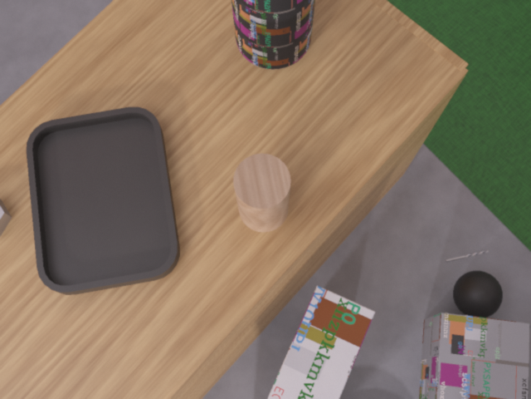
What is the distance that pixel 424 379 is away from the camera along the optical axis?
31.41 inches

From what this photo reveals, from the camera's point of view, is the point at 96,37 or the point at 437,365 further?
the point at 437,365

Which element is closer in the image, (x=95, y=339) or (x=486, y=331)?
(x=95, y=339)

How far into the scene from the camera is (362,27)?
60.5 cm

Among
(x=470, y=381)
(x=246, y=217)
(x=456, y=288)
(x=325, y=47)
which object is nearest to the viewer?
(x=246, y=217)

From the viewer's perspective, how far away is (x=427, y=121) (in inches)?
24.71

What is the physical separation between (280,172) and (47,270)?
205mm

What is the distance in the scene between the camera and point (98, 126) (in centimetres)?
58.0

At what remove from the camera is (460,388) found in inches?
28.71

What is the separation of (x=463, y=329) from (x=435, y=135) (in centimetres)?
110.2

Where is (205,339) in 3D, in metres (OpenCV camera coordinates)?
(-0.047, 0.109, 0.537)

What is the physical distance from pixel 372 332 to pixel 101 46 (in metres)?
0.465

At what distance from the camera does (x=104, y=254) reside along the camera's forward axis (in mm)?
552

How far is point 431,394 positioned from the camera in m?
0.756

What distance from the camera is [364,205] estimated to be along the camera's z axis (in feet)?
2.398

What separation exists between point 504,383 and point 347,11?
1.380 feet

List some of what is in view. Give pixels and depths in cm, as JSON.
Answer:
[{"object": "tray", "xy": [101, 201], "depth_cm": 56.4}, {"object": "cylinder", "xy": [262, 192], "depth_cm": 48.6}]

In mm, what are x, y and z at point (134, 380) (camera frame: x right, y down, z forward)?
(-100, 139, 530)
